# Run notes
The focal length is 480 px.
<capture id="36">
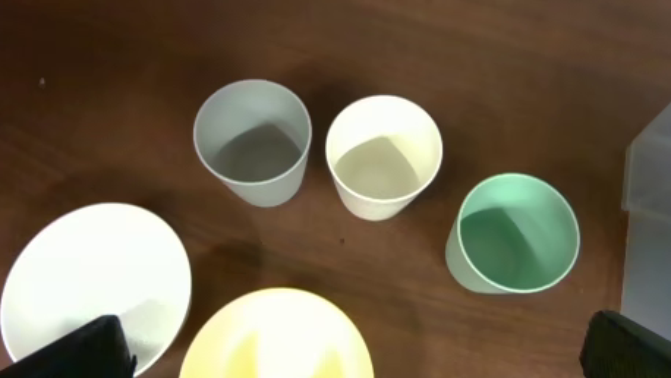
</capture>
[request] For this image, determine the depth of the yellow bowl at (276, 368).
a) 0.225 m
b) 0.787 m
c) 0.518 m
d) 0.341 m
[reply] d
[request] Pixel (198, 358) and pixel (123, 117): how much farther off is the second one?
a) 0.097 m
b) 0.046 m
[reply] a
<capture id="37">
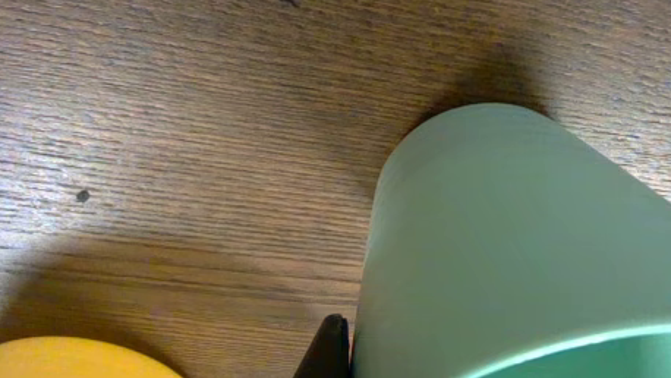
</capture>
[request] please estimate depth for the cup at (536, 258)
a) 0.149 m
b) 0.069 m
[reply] b
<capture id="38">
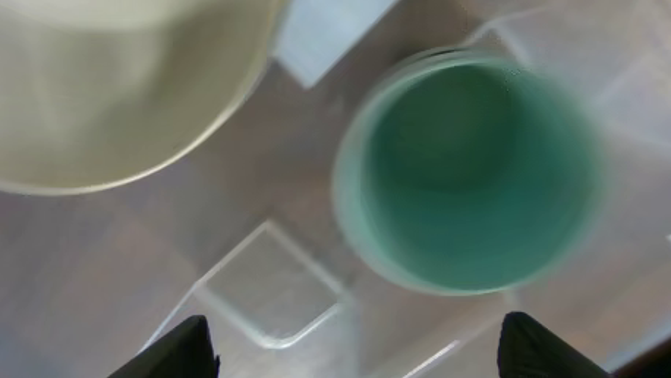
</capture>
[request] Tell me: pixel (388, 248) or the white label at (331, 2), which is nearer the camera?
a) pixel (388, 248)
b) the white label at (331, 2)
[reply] a
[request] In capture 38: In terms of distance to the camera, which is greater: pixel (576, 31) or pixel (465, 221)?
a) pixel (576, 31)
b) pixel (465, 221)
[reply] a
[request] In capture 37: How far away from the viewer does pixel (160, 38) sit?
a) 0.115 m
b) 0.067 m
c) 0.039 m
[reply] a
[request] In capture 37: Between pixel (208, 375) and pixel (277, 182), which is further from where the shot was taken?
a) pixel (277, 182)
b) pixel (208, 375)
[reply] b
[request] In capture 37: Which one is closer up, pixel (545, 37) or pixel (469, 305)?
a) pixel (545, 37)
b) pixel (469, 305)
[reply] b
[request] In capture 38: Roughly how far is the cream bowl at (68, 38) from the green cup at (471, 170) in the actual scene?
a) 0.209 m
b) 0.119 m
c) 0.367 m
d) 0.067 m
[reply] a
